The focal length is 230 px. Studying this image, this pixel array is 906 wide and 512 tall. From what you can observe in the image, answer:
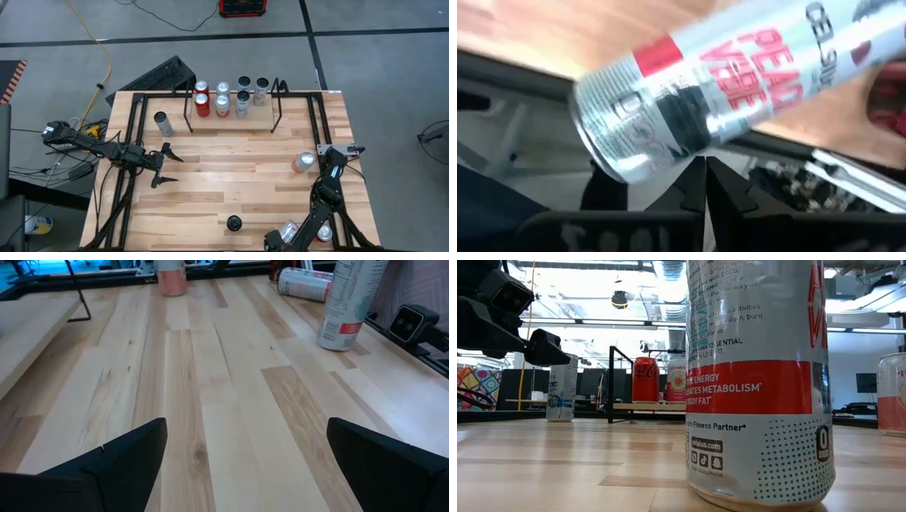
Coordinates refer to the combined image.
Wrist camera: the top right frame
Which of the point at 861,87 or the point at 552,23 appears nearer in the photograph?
the point at 552,23

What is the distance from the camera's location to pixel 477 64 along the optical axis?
117mm

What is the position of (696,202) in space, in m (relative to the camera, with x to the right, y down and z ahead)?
(0.004, 0.021, 0.062)

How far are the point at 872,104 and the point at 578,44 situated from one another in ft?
0.724

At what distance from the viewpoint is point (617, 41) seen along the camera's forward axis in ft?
0.420

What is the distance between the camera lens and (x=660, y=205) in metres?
0.061

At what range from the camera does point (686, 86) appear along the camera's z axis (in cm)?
8.7

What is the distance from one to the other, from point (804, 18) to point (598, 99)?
8.5 cm

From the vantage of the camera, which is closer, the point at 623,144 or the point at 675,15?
the point at 623,144

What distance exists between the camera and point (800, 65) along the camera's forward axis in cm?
9.1

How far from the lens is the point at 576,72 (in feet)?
0.427

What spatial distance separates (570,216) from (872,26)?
0.119m

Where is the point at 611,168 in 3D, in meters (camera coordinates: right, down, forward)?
(-0.028, 0.017, 0.092)

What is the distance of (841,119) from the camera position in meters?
0.189

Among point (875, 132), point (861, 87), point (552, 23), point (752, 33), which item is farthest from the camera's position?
point (875, 132)

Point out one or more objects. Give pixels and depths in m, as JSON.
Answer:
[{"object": "silver can", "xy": [702, 104], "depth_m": 0.089}]

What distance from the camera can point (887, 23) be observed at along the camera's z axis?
88 mm

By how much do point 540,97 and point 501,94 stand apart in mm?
19
